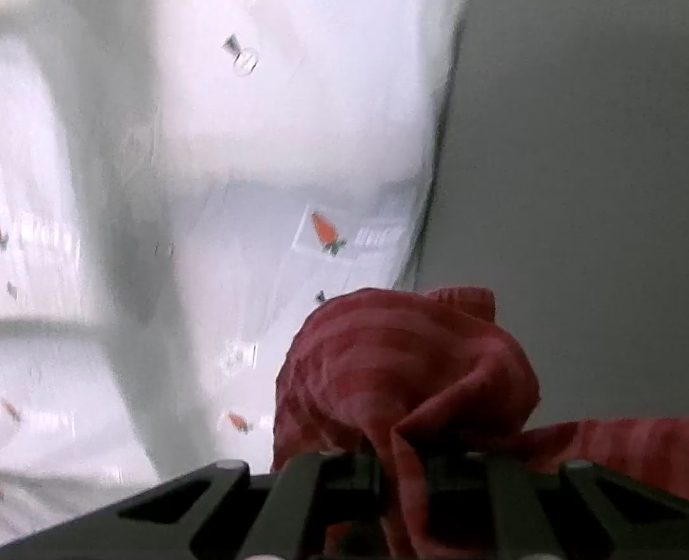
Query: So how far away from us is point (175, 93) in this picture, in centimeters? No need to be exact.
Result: It's about 57 centimeters away.
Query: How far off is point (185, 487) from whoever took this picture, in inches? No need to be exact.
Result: Point (185, 487) sits about 3 inches away.
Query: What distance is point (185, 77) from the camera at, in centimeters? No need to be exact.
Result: Maybe 56 centimeters.
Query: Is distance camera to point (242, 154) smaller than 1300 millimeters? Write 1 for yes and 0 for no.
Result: 1
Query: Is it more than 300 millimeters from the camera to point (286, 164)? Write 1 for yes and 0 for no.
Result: 1
